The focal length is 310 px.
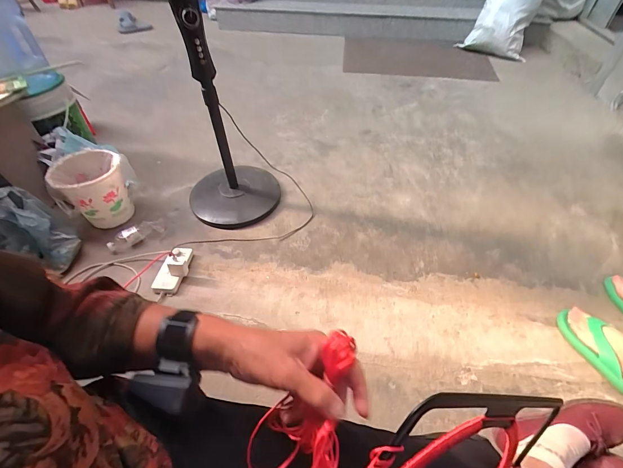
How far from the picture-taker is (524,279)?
41.48 inches

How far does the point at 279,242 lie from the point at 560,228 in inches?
41.99

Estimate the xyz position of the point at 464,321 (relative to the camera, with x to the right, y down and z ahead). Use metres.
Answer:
(0.467, 0.265, 0.955)

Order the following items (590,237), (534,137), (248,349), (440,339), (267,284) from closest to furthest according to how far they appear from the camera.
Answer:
(248,349), (440,339), (267,284), (590,237), (534,137)

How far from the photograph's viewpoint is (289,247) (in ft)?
3.878

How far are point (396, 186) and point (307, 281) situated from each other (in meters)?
0.691

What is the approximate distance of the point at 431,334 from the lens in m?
0.897

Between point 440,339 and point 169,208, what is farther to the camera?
point 169,208

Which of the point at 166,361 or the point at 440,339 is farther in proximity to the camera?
the point at 440,339

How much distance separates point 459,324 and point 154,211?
4.166 feet

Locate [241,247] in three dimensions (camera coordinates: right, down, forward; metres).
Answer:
(-0.259, 0.049, 1.169)

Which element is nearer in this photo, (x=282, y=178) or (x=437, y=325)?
(x=437, y=325)

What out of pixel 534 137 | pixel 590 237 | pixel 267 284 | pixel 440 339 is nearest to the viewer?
pixel 440 339

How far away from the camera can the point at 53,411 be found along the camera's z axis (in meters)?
0.199

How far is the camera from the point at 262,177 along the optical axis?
1.531 metres

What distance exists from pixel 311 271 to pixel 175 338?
80.9 centimetres

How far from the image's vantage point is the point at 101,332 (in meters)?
0.299

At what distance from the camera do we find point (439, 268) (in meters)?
1.102

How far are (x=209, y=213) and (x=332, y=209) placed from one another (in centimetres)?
53.4

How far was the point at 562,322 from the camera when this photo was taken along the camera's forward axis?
0.920 metres

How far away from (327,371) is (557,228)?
1279mm

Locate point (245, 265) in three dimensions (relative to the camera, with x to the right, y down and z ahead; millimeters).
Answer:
(-233, 113, 1116)

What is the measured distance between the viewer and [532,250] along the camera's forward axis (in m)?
1.119
